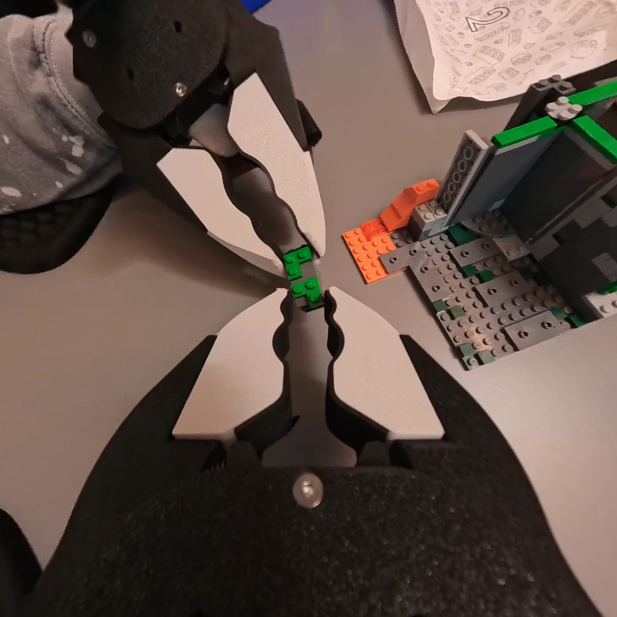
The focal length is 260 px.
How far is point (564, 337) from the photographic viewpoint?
166mm

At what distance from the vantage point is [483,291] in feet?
0.58

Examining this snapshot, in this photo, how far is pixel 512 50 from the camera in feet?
0.83

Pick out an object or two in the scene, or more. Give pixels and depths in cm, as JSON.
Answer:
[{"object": "white printed paper bag", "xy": [501, 43], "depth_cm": 26.2}]

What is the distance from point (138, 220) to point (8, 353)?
0.15 meters

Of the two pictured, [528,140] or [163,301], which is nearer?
[528,140]

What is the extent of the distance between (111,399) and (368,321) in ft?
0.64

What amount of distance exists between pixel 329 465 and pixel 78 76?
241 mm

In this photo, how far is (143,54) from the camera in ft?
0.39

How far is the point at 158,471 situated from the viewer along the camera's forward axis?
5.6cm

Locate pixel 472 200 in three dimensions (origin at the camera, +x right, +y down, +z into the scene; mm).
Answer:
(109, -72, 171)

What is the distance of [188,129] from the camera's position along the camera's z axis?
0.469 ft

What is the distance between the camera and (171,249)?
8.94 inches

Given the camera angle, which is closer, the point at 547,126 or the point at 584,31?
the point at 547,126

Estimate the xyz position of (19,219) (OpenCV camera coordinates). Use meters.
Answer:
(-0.262, -0.080, 0.235)

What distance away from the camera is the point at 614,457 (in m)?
0.14

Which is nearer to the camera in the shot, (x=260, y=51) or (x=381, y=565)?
(x=381, y=565)

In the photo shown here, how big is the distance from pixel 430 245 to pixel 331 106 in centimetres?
19.2
